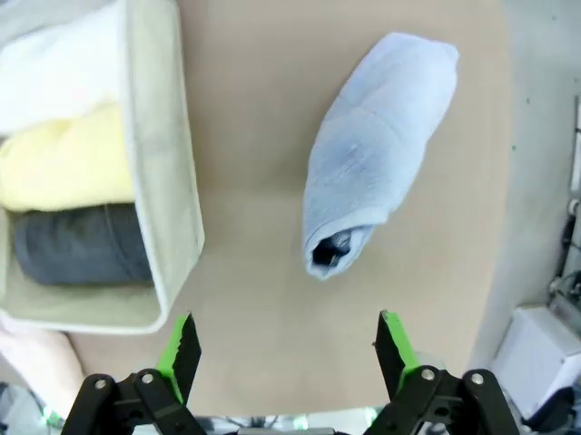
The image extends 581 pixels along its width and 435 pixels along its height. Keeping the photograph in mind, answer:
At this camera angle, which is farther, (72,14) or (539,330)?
(539,330)

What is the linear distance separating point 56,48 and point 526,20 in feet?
5.747

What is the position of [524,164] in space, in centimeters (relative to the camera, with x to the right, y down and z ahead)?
(111.6, -29.0, 127.1)

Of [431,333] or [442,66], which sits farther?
[431,333]

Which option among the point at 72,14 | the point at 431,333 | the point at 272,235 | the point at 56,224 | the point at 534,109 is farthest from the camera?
the point at 534,109

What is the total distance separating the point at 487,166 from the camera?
34.2 centimetres

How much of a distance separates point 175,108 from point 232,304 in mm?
236

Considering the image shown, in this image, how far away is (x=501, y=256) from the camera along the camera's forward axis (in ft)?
4.710

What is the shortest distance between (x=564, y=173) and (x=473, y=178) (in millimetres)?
1569

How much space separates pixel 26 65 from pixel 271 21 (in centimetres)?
24.1

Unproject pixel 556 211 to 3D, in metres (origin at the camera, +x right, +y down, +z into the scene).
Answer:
(1.446, -0.074, 1.364)

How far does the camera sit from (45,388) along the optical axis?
1.125ft

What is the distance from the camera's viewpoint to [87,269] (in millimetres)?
273

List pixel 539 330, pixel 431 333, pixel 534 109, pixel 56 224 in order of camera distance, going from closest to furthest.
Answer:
pixel 56 224
pixel 431 333
pixel 534 109
pixel 539 330

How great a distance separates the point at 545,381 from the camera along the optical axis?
119.5 centimetres

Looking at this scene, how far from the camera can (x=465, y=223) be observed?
1.200 feet

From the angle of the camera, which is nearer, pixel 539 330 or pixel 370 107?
pixel 370 107

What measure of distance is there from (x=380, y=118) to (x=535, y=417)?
6.546 ft

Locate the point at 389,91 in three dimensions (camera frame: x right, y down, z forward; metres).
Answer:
(0.075, -0.102, 0.227)

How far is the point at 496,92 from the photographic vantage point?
31.1cm

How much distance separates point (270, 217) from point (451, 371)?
1.299ft

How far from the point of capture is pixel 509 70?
0.300 metres

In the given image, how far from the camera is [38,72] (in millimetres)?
203
